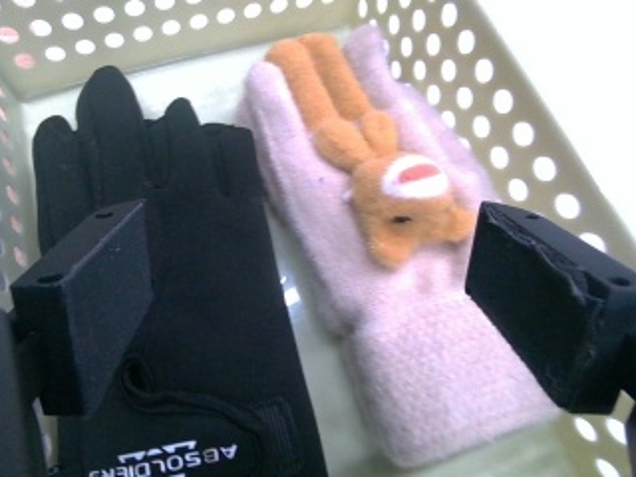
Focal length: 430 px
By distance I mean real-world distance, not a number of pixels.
1. How long would a straight line from the spot at x=303, y=152 to the spot at x=102, y=261 be? Tell me briefly.
They're about 11.9 cm apart.
2. camera to the spot at x=493, y=40 distance pls
Tell me briefly.
About 16.3 cm.
3. Along the viewing direction, how far away is the spot at x=332, y=273? Tell me briefly.
Maybe 16.6 cm.
4. Could you tell me how far apart the spot at x=332, y=273 and the spot at x=436, y=318 really are? Tell me briefly.
My estimate is 4.0 cm.
5. Guess how far the spot at x=360, y=456 is from the lens. Tell me briefly.
Roughly 17.6 cm from the viewpoint.
6. Need to know the nearer one: the spot at x=557, y=26 or the spot at x=436, y=318. Tell me briefly.
The spot at x=436, y=318, it seems.
7. Work out how far the spot at x=102, y=261 is from the camera's viewpoint. Tell me briefly.
Estimated at 7.9 cm.
